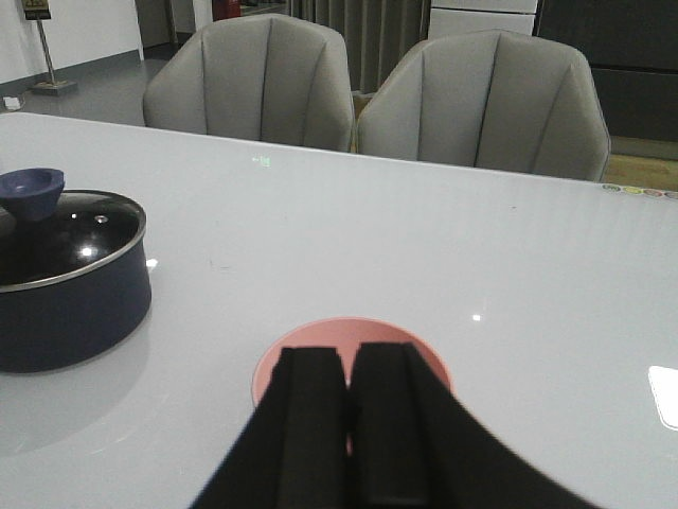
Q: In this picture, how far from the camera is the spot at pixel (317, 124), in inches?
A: ~44 in.
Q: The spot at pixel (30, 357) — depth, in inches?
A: ~16 in.
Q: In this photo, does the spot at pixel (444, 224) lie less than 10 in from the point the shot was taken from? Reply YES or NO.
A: NO.
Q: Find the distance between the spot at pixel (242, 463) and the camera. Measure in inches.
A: ~3 in.
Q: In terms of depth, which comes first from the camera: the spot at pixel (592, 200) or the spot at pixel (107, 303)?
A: The spot at pixel (107, 303).
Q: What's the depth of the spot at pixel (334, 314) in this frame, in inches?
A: ~20 in.
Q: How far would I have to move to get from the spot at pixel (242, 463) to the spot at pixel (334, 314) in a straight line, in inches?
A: ~17 in.
